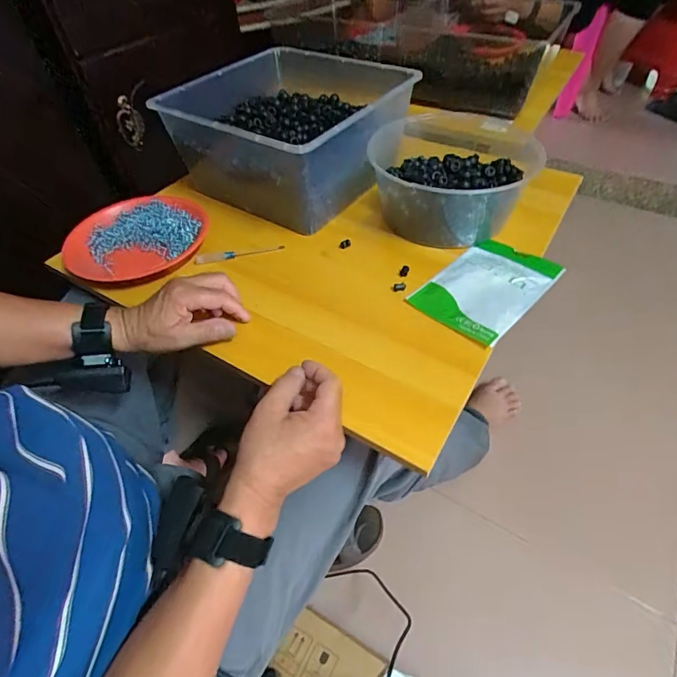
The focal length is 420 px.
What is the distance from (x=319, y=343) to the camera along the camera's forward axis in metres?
0.49

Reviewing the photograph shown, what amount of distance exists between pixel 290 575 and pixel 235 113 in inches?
26.91

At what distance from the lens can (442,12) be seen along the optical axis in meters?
1.36

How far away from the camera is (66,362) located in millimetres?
450

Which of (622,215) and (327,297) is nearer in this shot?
(327,297)

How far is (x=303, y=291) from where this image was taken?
0.54 m

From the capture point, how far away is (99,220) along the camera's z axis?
60.4 centimetres

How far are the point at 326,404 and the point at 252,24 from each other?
1.20 meters

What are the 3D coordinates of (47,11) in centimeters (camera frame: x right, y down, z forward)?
(-41.3, -46.4, 59.9)

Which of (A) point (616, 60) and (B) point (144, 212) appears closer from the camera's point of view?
(B) point (144, 212)

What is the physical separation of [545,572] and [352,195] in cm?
109.8

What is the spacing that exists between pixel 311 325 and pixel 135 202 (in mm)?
344

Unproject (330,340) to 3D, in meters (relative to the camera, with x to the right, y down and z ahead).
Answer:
(-0.009, 0.003, 0.491)

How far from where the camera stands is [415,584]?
3.476ft

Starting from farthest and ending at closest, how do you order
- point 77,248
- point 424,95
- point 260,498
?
point 424,95 > point 77,248 > point 260,498

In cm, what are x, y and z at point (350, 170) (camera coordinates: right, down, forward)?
(1.8, -25.0, 62.7)

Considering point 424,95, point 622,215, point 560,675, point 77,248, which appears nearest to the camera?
point 77,248

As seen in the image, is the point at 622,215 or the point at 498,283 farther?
the point at 622,215

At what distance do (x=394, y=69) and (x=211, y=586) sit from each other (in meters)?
0.75

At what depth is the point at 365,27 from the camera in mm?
1092

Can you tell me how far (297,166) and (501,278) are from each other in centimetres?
29.0

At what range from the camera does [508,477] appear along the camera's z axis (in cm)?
126.5

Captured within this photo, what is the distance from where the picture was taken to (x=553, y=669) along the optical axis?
102.0 cm
